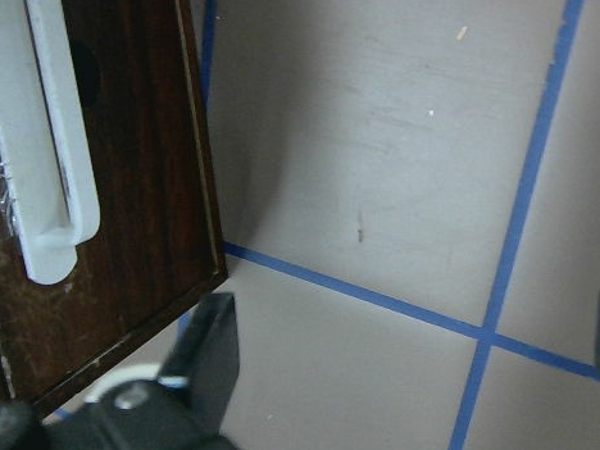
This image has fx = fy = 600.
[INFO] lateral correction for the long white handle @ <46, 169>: Left.
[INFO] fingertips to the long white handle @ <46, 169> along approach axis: 132 mm.
